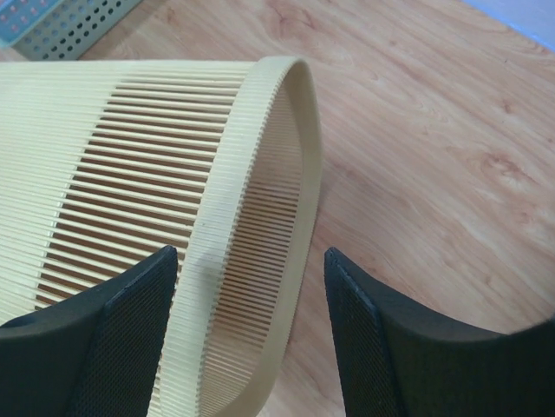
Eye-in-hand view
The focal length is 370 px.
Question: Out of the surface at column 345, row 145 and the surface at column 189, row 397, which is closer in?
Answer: surface at column 189, row 397

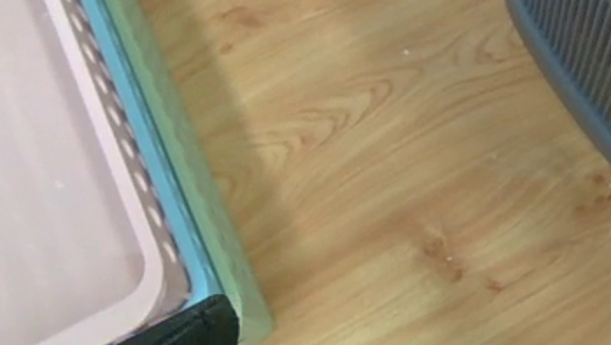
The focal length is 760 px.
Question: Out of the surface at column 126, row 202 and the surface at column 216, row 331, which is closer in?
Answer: surface at column 216, row 331

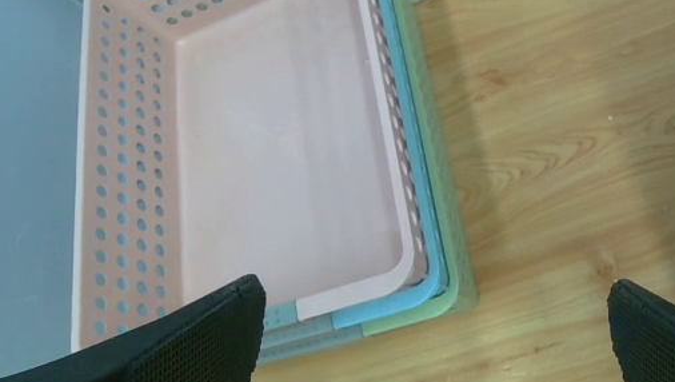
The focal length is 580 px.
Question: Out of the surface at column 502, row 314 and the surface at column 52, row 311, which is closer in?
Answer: surface at column 502, row 314

